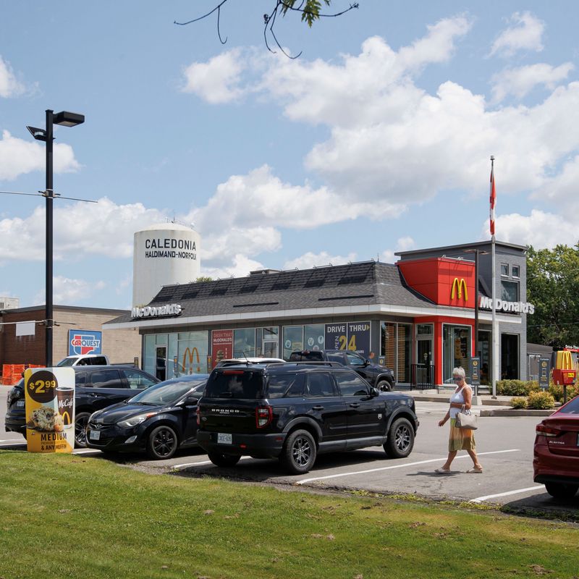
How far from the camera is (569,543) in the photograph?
309 inches

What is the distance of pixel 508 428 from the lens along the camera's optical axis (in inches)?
856

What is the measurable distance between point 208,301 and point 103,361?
14.7 meters

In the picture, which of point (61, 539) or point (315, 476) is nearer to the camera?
point (61, 539)

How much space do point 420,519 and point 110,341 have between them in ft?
195

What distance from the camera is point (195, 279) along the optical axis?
249ft

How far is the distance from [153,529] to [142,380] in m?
10.6

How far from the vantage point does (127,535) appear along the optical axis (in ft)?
26.5

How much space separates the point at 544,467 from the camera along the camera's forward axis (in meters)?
10.1

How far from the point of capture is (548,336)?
7612 centimetres

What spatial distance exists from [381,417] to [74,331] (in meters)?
52.6

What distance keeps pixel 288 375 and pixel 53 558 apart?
21.6ft

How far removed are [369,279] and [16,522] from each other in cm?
3226

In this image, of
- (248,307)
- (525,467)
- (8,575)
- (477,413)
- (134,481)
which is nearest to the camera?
(8,575)

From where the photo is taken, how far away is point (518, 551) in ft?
24.5

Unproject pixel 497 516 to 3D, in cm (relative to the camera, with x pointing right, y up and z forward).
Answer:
(242, -263, 943)

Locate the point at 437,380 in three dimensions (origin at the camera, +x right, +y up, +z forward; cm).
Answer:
(719, -441, 3944)

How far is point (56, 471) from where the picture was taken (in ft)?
40.2

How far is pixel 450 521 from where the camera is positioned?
878cm

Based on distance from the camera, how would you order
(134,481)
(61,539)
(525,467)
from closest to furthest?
(61,539)
(134,481)
(525,467)

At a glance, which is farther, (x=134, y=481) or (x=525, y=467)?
(x=525, y=467)

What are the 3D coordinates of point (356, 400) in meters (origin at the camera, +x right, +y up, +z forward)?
(1.16, -1.93, 14.10)

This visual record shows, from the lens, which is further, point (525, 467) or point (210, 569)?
point (525, 467)
